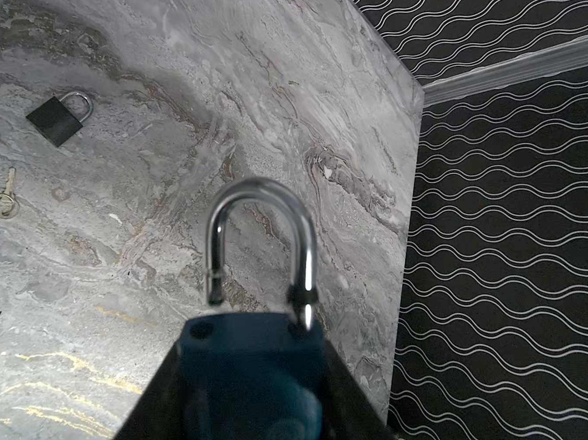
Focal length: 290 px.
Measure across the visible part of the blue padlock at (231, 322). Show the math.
Real span ≈ 3.7 cm
Endpoints: (185, 324), (314, 319)
Span in the image = √((314 - 185)² + (324 - 319)²) = 129 px
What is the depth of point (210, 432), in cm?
7.6
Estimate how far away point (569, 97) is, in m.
0.546
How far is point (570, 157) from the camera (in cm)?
51.6
